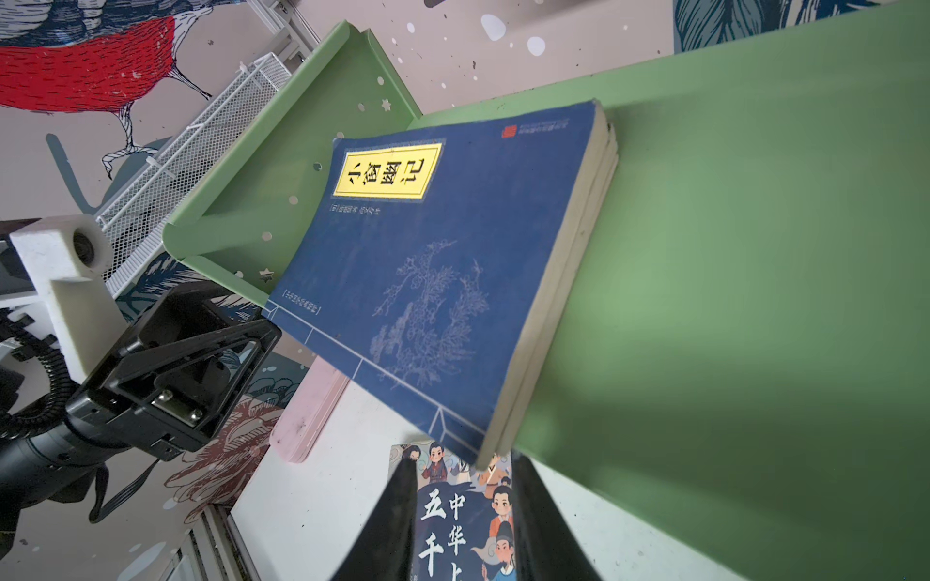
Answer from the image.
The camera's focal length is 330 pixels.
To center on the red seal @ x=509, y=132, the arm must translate right.
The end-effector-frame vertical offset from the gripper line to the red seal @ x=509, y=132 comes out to 0.079 m up.
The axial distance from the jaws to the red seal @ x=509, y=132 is 0.094 m.
